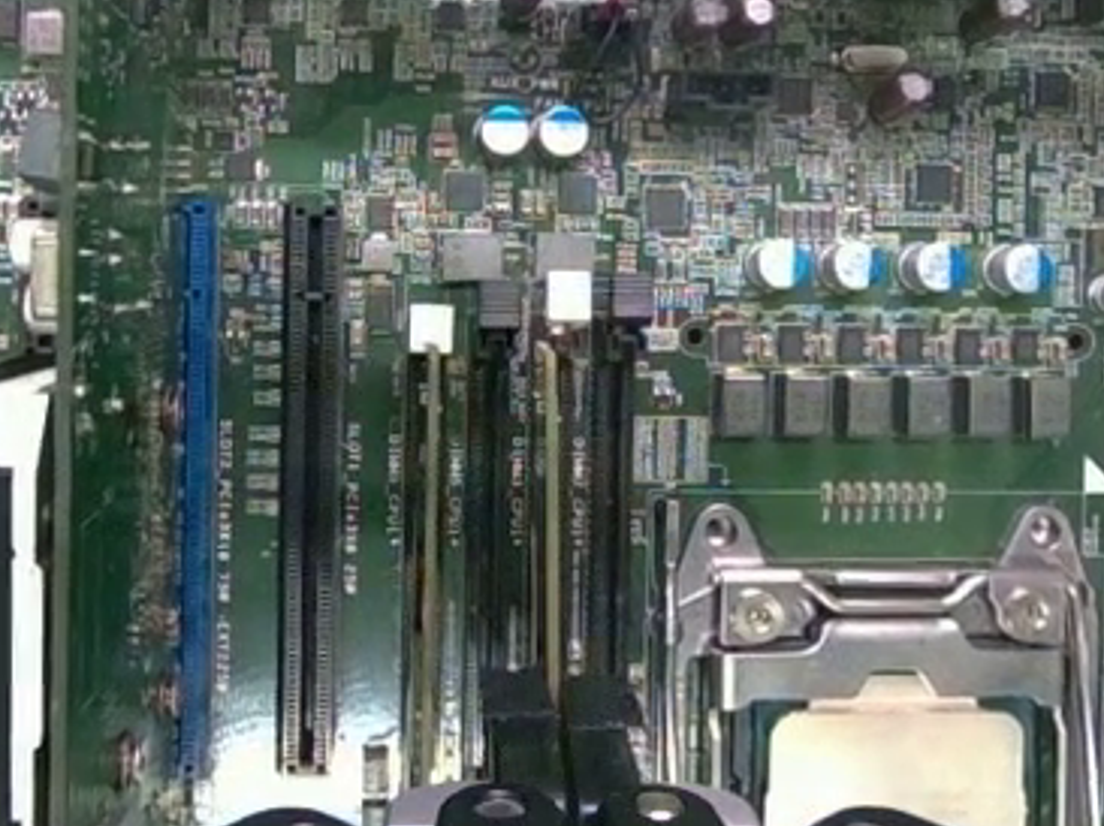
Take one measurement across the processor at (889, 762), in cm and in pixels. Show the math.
Actual size ≈ 4.3 cm
Opposite edges: (771, 761), (1024, 765)
Apparent size = √((1024 - 771)² + (765 - 761)²) = 253 px
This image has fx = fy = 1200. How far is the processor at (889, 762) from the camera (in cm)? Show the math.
Depth = focal length · actual size / apparent size = 1200 · 4.3 / 253 = 20.4 cm
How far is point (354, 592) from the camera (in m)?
0.195
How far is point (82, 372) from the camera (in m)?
0.128
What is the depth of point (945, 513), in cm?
20.1
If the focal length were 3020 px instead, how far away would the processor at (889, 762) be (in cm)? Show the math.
Depth = focal length · actual size / apparent size = 3020 · 4.3 / 253 = 51.3 cm
